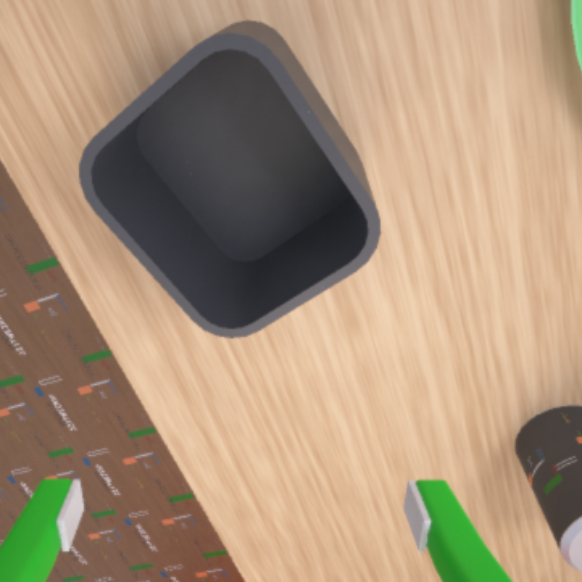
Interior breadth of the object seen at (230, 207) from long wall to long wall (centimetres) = 10.7
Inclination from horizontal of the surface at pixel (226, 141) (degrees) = 0
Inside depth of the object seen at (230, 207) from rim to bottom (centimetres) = 9.4
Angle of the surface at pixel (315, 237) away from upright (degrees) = 0
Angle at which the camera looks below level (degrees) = 63
